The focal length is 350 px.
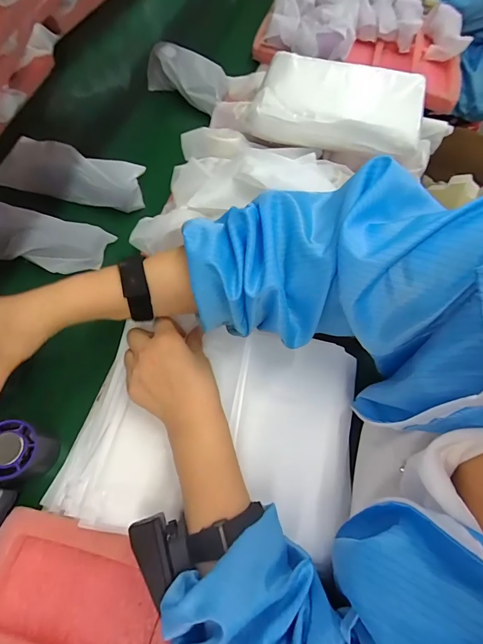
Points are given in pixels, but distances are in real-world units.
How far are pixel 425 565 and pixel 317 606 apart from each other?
0.292ft

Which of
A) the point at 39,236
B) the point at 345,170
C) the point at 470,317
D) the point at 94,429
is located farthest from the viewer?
the point at 345,170

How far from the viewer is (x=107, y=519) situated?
0.32 m

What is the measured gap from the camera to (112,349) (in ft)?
1.87

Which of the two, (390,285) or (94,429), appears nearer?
(390,285)

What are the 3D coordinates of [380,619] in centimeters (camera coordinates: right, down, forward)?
(7.7, 16.5, 19.4)

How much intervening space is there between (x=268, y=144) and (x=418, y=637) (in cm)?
56.4

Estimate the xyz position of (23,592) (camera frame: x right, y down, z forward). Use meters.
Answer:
(-0.187, 0.233, 0.302)

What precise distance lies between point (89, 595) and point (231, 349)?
257 millimetres

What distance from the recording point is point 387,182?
0.952 ft

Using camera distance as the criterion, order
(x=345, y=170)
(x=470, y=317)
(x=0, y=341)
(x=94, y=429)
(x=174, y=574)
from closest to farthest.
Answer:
(x=470, y=317) → (x=174, y=574) → (x=0, y=341) → (x=94, y=429) → (x=345, y=170)

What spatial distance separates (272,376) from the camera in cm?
40.0

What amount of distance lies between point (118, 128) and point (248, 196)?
0.47 m

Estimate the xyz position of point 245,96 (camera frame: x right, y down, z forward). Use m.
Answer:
(0.007, -0.398, 0.622)

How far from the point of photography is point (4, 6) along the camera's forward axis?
0.48 metres

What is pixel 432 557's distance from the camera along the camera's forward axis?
211 mm

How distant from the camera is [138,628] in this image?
302 millimetres

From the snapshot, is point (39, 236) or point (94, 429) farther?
point (39, 236)

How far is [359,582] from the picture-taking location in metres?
0.22

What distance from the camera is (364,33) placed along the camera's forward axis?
779 mm

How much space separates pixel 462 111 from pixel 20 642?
1.59 meters

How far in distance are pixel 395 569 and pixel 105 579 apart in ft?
0.82

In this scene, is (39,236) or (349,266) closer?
(349,266)
